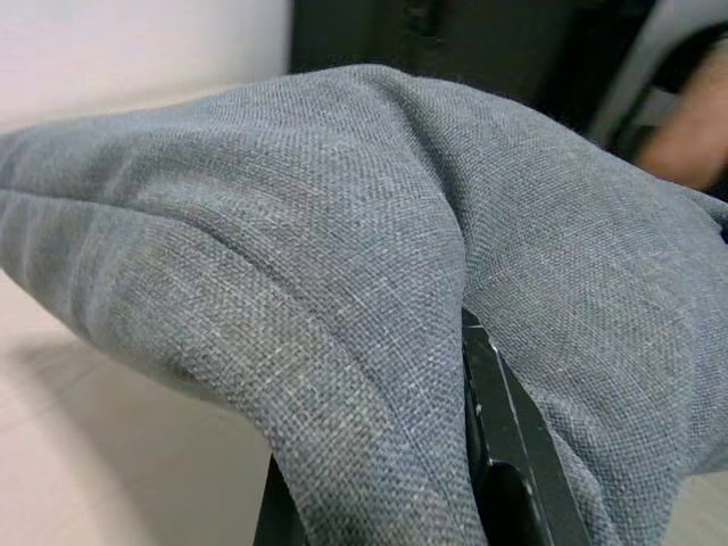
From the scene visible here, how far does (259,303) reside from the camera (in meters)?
0.065

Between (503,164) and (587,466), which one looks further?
(503,164)

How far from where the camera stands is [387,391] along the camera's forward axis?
0.197ft

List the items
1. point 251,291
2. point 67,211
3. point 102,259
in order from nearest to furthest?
point 251,291 → point 102,259 → point 67,211

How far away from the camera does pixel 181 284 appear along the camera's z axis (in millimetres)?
70

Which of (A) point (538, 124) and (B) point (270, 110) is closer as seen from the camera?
(B) point (270, 110)

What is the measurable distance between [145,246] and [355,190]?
0.037m

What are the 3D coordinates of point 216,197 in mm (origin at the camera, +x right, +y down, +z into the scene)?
(-25, -13, 78)

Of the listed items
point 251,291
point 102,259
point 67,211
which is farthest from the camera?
point 67,211

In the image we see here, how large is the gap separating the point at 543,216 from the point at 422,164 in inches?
1.34

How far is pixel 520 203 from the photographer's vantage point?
11.6cm

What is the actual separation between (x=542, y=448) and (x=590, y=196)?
8.2 cm

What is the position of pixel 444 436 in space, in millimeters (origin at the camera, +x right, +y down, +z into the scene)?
(10, 22, 61)

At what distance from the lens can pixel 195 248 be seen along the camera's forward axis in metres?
0.072

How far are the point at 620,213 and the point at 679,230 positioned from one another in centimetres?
2.3

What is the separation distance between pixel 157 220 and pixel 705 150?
744mm

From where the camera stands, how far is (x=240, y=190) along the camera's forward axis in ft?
0.258

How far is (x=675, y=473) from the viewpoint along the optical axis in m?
0.081

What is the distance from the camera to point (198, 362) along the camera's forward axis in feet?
0.210

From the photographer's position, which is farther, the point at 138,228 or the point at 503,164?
the point at 503,164

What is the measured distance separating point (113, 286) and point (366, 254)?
47 millimetres

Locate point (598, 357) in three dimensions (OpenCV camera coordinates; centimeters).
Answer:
(4.6, 1.7, 9.2)

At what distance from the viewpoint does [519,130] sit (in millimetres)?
128
